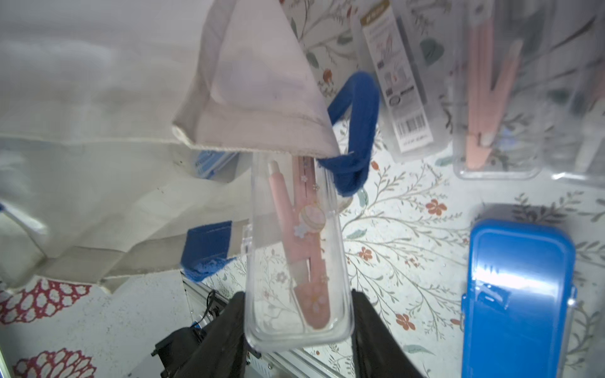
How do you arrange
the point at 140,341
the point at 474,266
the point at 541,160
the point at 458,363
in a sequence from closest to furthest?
the point at 541,160 < the point at 474,266 < the point at 458,363 < the point at 140,341

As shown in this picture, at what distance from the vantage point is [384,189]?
211 millimetres

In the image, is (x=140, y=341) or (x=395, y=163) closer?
(x=395, y=163)

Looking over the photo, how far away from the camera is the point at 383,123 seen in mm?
197

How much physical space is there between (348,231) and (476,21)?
0.195 m

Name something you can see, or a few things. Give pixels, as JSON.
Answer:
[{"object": "blue handle", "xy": [357, 130]}]

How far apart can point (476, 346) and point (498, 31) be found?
0.218 meters

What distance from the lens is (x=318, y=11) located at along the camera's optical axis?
219 mm

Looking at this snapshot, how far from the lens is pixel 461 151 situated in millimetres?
164

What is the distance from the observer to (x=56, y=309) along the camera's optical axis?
1.667ft

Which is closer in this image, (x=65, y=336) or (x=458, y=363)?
(x=458, y=363)

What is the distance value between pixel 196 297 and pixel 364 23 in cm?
76.8

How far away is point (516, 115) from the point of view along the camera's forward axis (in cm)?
14.1

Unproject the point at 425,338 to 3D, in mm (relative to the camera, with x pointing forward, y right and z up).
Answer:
(214, 127, -143)

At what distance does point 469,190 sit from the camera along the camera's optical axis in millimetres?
167

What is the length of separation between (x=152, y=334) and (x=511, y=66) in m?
0.937

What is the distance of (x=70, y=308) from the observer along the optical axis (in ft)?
1.722

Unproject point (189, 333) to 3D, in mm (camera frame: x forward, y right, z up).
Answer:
(429, -224, -279)
